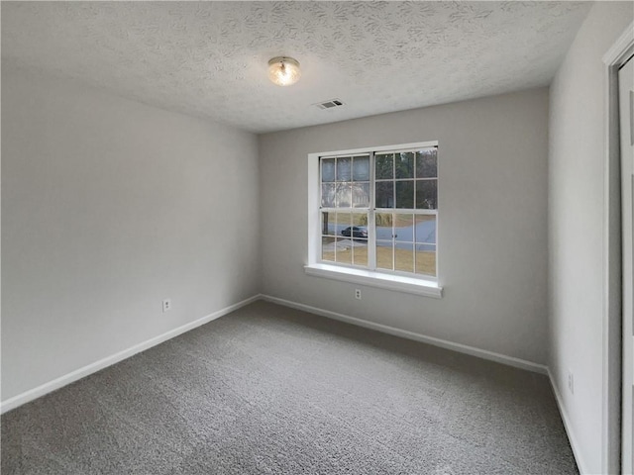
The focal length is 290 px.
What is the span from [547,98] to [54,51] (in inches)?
140

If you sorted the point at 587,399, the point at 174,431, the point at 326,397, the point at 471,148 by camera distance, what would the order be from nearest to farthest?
1. the point at 587,399
2. the point at 174,431
3. the point at 326,397
4. the point at 471,148

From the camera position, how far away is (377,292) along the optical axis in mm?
3320

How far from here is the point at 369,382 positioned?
2.40 meters

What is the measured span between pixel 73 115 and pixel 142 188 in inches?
29.5

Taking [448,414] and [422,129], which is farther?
[422,129]

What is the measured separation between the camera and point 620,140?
122 centimetres

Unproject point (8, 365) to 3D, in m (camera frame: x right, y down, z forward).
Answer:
(-2.18, 0.91, 2.06)

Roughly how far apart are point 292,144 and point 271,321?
2290 millimetres

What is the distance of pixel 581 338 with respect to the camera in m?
1.57

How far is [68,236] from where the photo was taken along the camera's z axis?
2336 millimetres

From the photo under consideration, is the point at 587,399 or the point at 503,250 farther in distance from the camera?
the point at 503,250

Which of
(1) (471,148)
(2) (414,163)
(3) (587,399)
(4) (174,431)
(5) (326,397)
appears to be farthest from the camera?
(2) (414,163)

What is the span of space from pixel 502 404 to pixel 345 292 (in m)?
1.85

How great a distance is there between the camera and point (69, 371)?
2377mm

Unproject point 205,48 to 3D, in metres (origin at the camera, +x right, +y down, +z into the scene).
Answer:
(-0.69, -1.17, 1.81)

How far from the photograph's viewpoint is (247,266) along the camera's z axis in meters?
4.11

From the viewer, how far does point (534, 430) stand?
6.07 feet

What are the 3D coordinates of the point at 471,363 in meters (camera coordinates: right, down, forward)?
(1.40, 1.15, 2.65)

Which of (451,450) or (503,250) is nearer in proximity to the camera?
(451,450)

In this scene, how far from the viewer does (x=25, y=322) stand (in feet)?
7.00

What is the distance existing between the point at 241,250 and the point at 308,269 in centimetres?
97

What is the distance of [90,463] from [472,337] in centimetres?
301
